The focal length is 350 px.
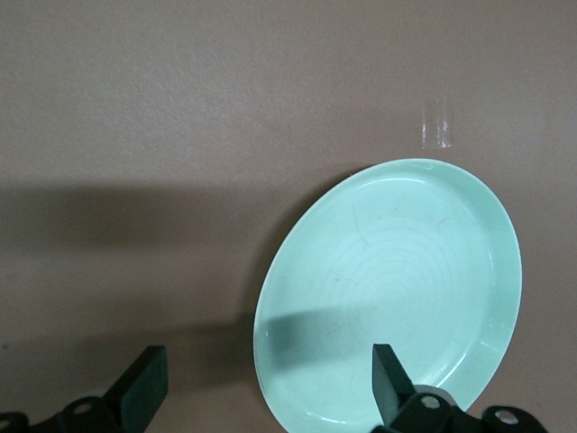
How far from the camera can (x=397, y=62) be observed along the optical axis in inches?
7.73

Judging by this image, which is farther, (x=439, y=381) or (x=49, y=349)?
(x=439, y=381)

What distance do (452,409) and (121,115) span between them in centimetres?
16.8

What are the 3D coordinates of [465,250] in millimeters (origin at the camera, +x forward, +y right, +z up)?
(232, 116, -20)

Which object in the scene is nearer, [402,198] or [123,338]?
[123,338]

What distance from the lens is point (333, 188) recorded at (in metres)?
0.184

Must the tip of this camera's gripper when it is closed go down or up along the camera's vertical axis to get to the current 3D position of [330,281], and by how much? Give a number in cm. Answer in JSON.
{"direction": "up", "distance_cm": 2.7}

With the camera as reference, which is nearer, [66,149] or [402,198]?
[66,149]

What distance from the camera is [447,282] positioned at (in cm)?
23.2

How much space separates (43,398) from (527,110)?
1.069 ft

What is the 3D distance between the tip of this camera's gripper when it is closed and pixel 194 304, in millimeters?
46

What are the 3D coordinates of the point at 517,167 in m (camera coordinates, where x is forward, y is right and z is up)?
(0.240, 0.157, 0.037)

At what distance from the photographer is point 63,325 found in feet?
0.525

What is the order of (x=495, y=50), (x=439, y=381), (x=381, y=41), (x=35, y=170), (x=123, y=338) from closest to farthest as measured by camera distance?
(x=35, y=170) < (x=123, y=338) < (x=381, y=41) < (x=495, y=50) < (x=439, y=381)

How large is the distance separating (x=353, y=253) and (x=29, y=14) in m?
0.186

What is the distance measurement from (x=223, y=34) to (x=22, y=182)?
11.0 centimetres

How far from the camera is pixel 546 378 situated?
286 mm

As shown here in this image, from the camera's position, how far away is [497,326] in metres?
0.241

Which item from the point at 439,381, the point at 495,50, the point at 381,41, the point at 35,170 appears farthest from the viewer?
the point at 439,381

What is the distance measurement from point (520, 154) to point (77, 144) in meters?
0.266

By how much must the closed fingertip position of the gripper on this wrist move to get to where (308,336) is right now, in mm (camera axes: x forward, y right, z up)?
(38, 20, -5)

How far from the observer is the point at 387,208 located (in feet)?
0.679

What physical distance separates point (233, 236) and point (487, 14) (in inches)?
8.00

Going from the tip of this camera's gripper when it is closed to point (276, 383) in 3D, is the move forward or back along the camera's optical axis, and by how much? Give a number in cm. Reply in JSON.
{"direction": "forward", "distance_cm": 3.0}

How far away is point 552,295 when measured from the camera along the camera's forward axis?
273 mm

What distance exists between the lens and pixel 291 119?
181mm

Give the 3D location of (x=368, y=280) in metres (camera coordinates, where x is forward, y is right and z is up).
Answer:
(0.211, 0.046, -0.036)
